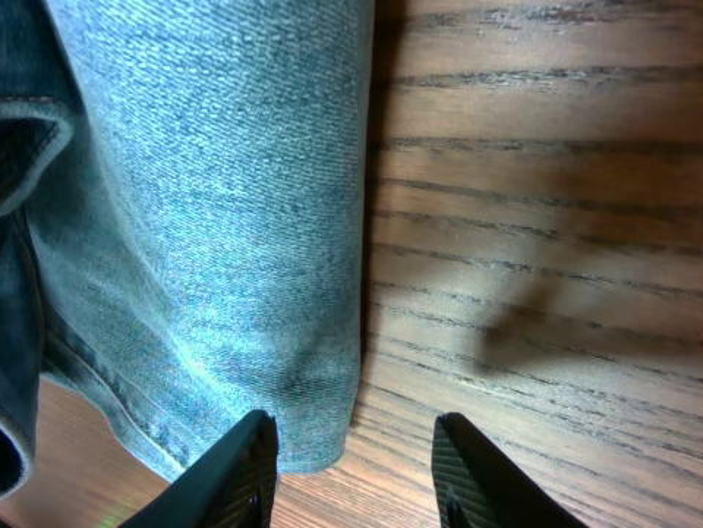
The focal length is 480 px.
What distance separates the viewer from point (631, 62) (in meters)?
0.07

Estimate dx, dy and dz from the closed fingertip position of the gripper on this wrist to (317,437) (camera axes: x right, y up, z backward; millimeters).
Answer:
(-9, -9, -24)

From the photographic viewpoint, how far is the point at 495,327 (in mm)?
96

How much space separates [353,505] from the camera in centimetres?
15.3

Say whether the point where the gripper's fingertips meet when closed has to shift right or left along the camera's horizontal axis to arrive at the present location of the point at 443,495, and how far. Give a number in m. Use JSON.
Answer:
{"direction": "right", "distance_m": 0.017}

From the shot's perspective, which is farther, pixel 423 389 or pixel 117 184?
pixel 423 389

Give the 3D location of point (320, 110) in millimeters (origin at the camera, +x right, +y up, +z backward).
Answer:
(-5, 23, -72)

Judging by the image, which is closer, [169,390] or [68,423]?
[169,390]

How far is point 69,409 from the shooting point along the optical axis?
0.748ft

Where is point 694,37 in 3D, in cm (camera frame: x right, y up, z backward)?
(4.5, 2.9, -6.1)

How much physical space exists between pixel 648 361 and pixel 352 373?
0.06m

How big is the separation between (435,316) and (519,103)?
0.151 feet

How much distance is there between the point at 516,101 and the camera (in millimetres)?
74

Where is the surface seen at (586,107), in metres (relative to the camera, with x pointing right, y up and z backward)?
(0.035, 0.023, -0.070)

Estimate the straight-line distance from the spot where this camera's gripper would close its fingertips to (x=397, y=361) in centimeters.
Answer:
2.4

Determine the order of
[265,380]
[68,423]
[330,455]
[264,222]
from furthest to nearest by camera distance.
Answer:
[68,423]
[330,455]
[265,380]
[264,222]

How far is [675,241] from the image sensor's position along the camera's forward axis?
0.07 meters

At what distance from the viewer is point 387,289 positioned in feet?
0.34

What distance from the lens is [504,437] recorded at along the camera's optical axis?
0.359 ft

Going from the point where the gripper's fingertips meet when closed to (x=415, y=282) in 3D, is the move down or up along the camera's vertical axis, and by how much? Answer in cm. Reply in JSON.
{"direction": "up", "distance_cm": 3.1}

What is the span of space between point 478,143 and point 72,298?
0.12 metres

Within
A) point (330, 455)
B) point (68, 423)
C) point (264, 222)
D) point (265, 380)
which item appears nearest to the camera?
point (264, 222)

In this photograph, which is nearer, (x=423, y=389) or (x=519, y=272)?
(x=519, y=272)

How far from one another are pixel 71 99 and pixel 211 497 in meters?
0.08

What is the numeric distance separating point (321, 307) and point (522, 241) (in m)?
0.04

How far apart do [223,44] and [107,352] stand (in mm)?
110

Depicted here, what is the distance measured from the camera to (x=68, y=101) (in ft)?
0.31
